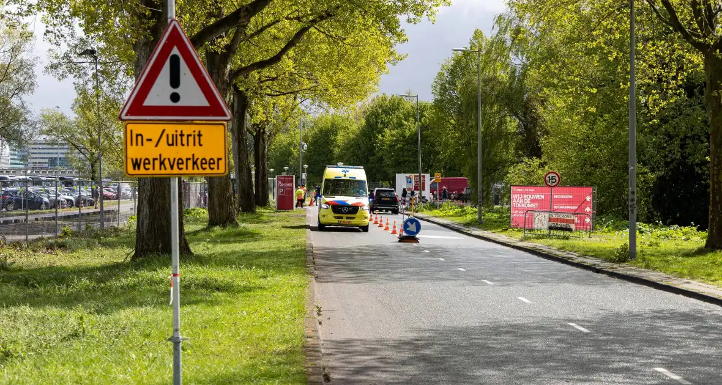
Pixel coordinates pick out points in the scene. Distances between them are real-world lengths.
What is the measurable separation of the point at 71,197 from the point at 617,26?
94.5 feet

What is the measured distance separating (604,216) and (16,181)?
25.9 metres

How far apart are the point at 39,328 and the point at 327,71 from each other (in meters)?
24.3

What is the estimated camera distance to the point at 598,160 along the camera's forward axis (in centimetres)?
3731

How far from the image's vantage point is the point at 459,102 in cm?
5003

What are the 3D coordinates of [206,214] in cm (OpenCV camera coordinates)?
(-853, 120, 4209)

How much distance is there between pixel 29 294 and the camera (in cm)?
1157

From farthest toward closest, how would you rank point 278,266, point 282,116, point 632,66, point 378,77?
point 282,116 > point 378,77 > point 632,66 > point 278,266

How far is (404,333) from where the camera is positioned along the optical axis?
9047 millimetres

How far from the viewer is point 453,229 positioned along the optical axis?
113ft

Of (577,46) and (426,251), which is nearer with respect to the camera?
(426,251)

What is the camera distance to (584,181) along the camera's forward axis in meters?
37.5

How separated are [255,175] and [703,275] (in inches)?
1470

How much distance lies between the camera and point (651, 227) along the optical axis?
30703 millimetres

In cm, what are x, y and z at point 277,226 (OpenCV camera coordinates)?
(-343, 140, 3133)

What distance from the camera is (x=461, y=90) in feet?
152

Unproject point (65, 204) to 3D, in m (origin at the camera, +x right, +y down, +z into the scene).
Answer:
(-14.21, 0.57, 36.69)

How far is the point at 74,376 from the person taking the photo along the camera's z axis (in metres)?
6.27

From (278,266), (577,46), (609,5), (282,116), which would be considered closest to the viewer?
(278,266)

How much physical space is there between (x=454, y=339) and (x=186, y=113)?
15.3 ft

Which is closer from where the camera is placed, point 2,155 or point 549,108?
point 549,108

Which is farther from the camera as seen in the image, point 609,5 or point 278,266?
point 609,5

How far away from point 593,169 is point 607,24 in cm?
1581
